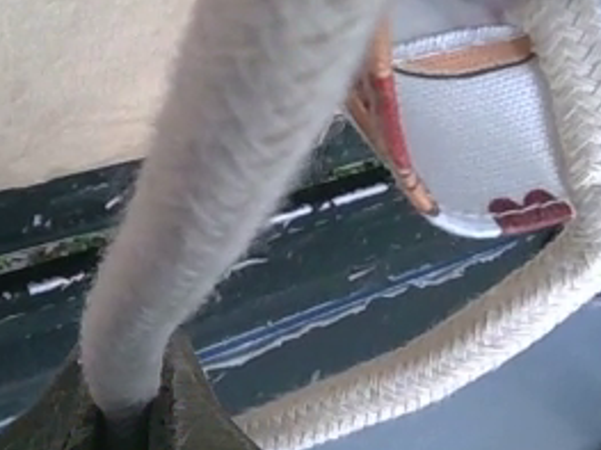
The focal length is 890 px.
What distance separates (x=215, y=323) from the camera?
1.129 feet

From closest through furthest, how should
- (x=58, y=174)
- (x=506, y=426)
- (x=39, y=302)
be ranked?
(x=58, y=174), (x=39, y=302), (x=506, y=426)

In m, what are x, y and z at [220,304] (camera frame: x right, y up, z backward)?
(-0.031, -0.030, -0.339)

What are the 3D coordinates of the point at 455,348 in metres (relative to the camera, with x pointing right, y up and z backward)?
(0.023, -0.019, -0.141)

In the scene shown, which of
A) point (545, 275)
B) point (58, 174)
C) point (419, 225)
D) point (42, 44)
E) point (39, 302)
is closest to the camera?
point (545, 275)

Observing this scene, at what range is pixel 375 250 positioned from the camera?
15.26 inches

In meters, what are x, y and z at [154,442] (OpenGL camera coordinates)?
(-0.019, -0.027, -0.111)

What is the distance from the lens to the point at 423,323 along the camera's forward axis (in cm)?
44.9

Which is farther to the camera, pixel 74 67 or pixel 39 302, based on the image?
pixel 39 302

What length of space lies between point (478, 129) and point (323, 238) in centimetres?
24.1

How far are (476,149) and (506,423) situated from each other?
567mm

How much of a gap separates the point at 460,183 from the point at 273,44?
0.139 feet

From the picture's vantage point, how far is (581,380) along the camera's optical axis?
690 mm

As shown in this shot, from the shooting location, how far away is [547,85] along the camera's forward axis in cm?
12.3

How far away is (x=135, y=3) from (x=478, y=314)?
0.14 meters

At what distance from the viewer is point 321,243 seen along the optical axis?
0.36 meters

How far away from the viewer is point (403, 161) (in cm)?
10.9

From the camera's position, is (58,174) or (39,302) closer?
(58,174)

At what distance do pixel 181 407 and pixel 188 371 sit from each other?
0.68 inches

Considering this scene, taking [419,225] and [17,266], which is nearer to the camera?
[17,266]

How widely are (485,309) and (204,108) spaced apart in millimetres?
71

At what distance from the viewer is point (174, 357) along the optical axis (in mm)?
132

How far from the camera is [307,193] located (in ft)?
1.12
